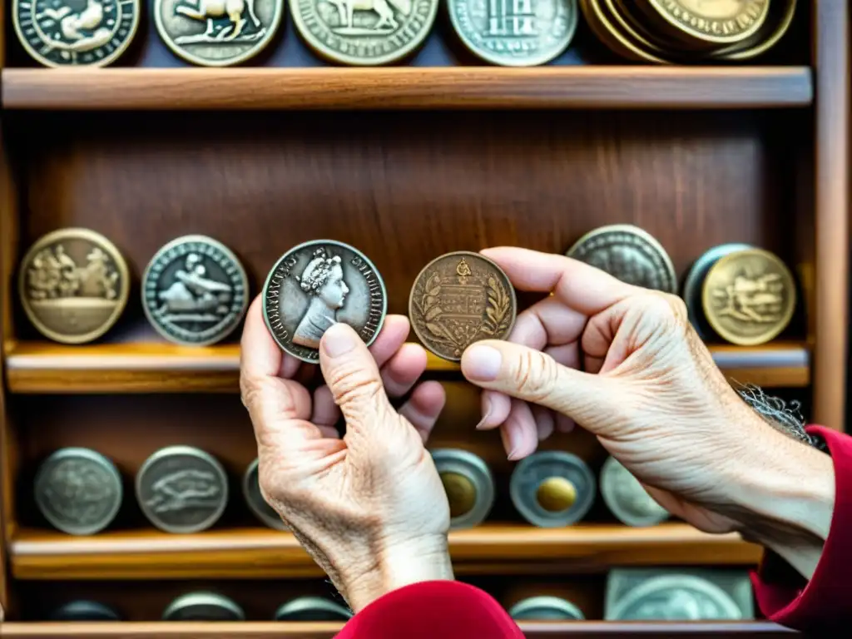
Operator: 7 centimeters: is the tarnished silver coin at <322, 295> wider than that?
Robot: Nope.
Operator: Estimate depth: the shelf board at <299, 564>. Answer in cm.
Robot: Somewhere near 39.7 centimeters.
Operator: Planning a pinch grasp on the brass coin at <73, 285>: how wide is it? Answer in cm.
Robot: Roughly 4.4 centimeters.
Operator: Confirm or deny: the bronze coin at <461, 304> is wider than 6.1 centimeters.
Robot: Nope.
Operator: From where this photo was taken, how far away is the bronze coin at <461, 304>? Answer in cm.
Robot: The bronze coin at <461, 304> sits about 35.4 centimeters away.
